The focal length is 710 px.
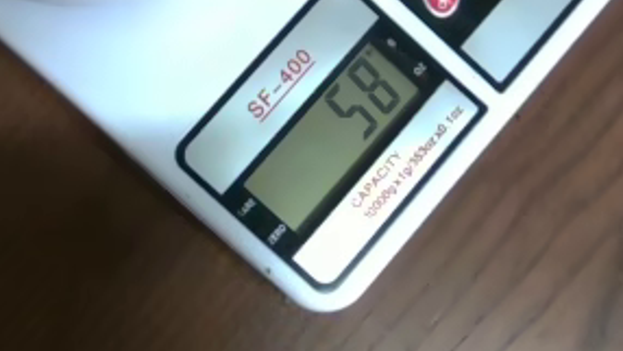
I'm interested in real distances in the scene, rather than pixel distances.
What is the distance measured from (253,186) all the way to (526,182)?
0.270 ft

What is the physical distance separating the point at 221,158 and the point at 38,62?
0.176 ft

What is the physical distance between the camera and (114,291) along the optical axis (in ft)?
0.632

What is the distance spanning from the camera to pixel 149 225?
197mm

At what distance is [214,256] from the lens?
198 millimetres

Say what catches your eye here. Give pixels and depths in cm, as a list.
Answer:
- display (343,136): 19.1 cm

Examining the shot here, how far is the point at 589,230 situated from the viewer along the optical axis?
21.6 cm

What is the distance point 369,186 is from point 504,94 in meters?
0.046

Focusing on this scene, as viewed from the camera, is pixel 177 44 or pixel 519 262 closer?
pixel 177 44

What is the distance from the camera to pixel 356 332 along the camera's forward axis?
0.201 m

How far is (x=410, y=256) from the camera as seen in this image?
8.15 inches

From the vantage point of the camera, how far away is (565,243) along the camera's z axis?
0.214 m

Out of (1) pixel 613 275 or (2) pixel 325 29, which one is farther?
(1) pixel 613 275

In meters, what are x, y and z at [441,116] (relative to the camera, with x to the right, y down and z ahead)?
(0.034, -0.016, 0.197)

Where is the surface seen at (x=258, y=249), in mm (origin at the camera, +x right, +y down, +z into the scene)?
(-14, 19, 183)

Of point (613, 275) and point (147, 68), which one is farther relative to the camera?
point (613, 275)

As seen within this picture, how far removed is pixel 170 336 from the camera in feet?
0.633

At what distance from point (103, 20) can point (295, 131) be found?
58 mm
